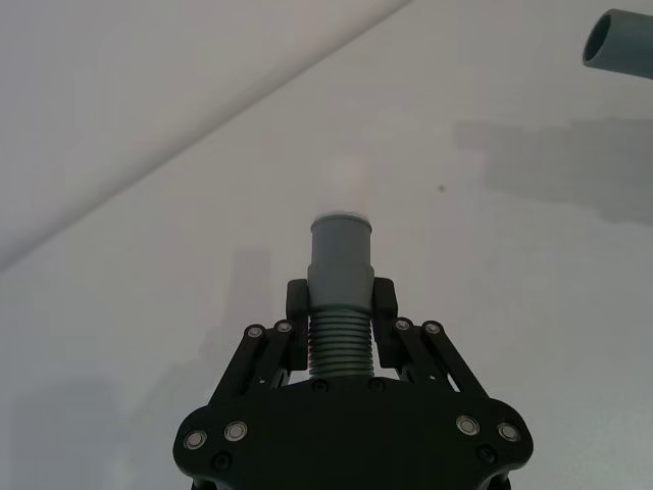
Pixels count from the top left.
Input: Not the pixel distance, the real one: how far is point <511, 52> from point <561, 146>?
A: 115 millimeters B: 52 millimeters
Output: A
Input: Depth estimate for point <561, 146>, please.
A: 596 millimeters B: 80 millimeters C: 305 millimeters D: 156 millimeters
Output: C
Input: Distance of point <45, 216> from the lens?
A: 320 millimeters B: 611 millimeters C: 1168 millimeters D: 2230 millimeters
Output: A
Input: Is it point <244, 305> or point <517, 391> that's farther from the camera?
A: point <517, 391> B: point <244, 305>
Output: B
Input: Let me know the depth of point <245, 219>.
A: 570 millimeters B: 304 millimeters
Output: B
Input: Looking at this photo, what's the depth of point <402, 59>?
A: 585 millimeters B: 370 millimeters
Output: B
